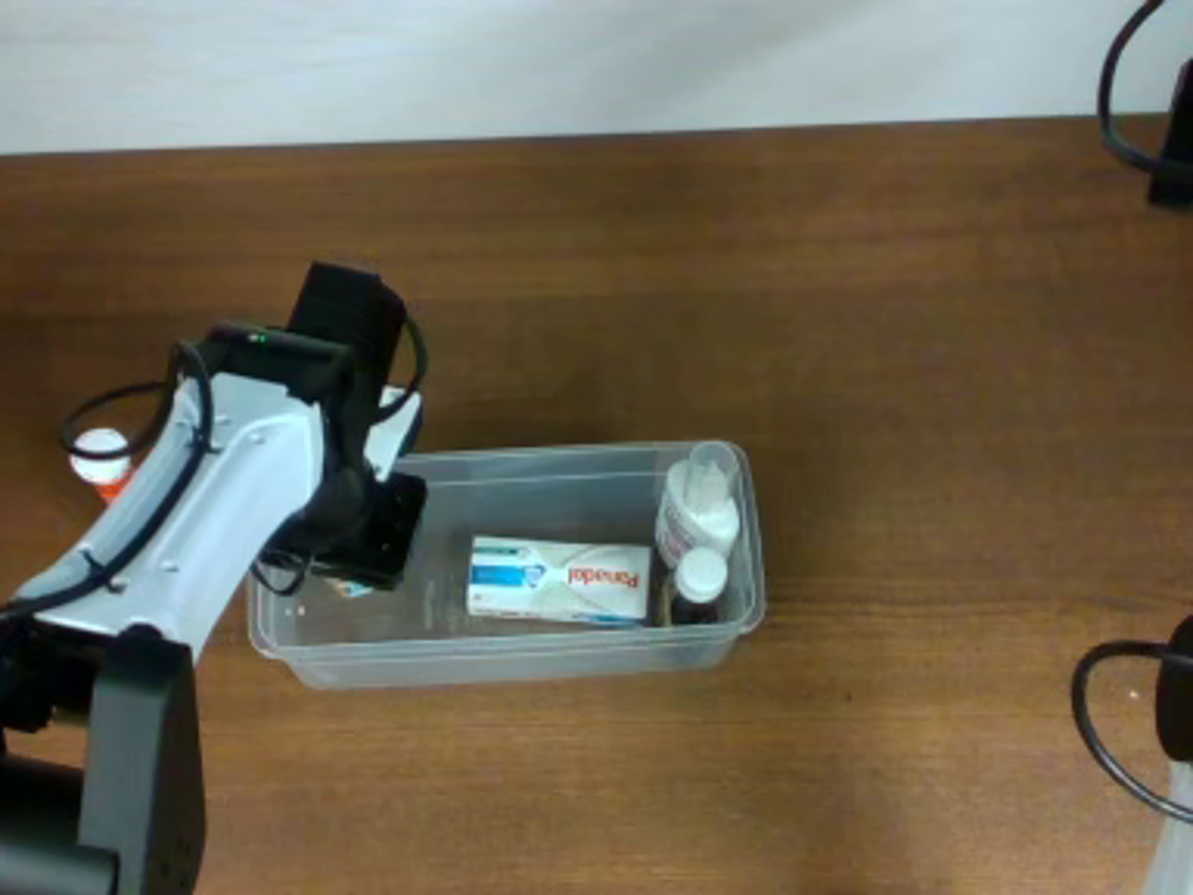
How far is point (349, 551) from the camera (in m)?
0.822
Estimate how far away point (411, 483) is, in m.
0.836
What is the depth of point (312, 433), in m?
0.636
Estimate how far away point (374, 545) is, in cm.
82.3
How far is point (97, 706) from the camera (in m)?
0.485
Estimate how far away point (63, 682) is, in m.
0.521
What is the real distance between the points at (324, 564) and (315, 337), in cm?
18.9
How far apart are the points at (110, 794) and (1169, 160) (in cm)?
53.7
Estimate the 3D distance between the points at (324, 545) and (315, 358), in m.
0.175
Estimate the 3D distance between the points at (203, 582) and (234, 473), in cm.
5.5
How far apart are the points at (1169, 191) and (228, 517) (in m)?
0.451
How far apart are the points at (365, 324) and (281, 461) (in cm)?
15.8
